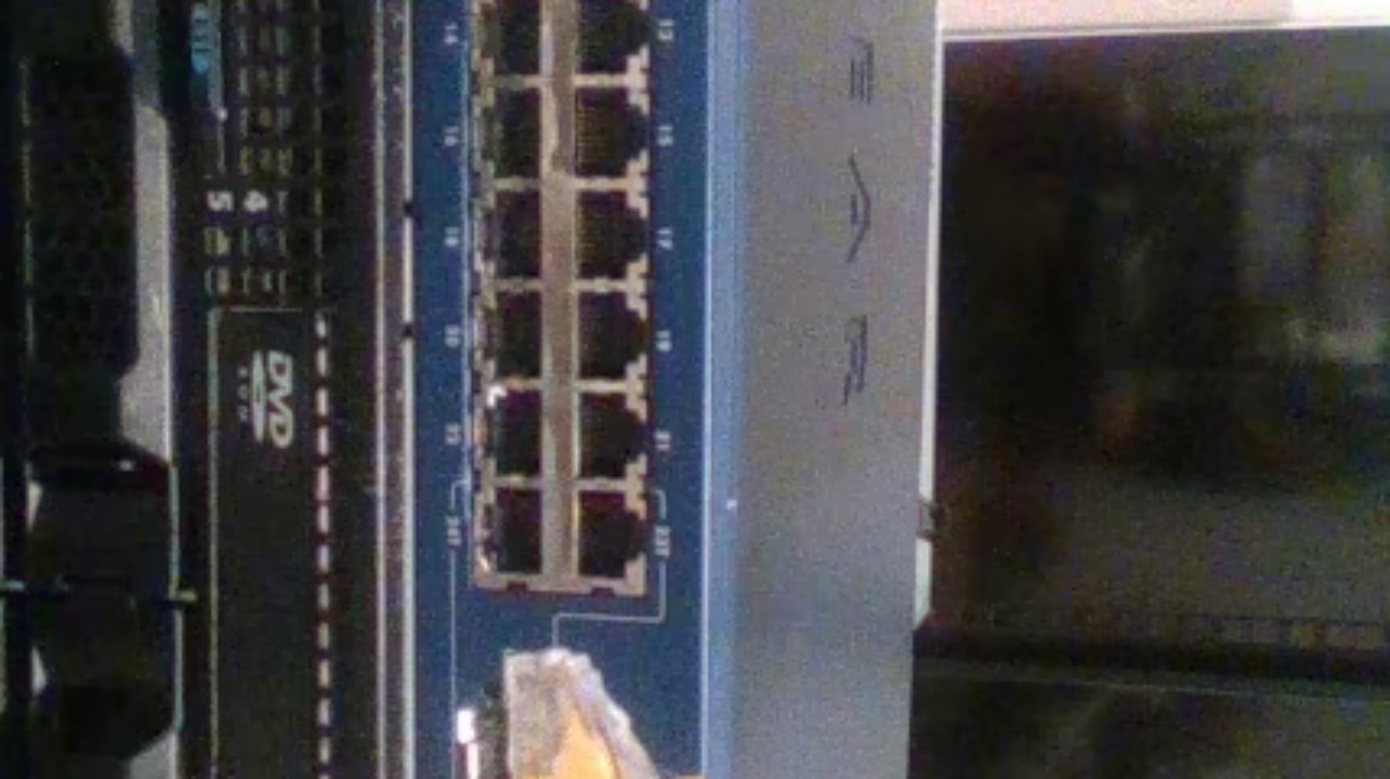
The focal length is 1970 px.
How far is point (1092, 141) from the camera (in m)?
2.667
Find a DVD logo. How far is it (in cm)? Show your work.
Location: (267, 365)
Edge pixels: (272, 352), (272, 446)
Apparent size = 446 − 352 = 94 px
Real size ≈ 1.3 cm
Distance = focal length × real size ÷ apparent size = 1970 × 1.3 ÷ 94 = 27.2 cm
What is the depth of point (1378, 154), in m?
2.568
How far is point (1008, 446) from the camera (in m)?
2.756
